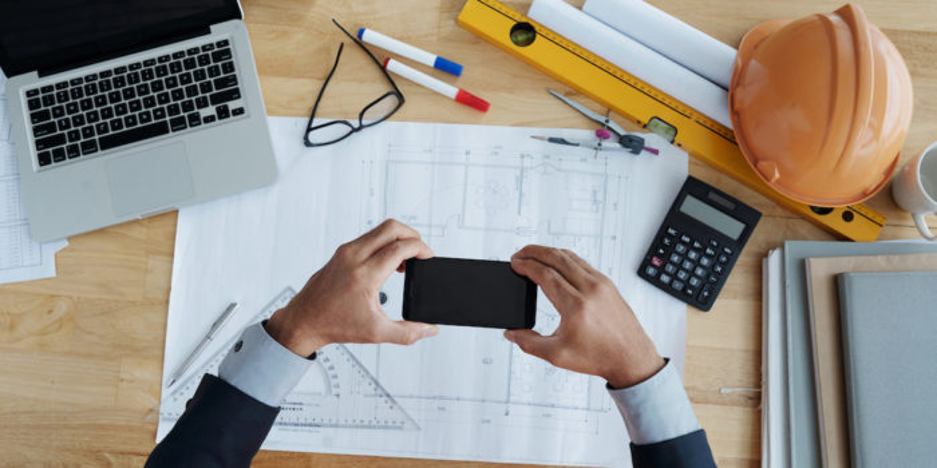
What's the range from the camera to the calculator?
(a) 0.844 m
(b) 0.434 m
a
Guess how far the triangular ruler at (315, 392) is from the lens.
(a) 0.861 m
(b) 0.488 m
a
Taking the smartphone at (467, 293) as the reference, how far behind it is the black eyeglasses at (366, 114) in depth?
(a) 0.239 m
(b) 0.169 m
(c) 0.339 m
b
